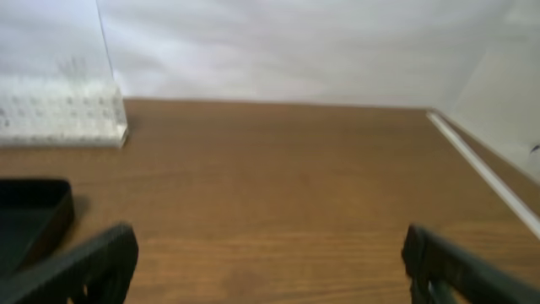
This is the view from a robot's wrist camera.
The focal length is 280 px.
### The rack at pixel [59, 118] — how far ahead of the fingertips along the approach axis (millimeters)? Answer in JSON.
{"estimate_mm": 305}

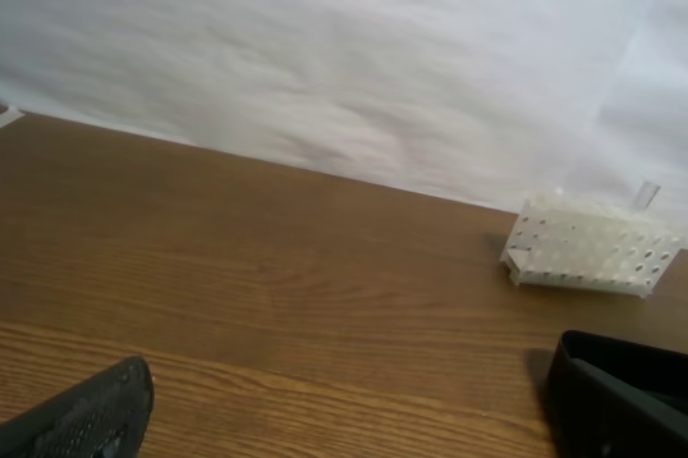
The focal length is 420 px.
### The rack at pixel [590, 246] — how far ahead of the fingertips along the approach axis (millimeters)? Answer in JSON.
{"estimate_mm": 343}

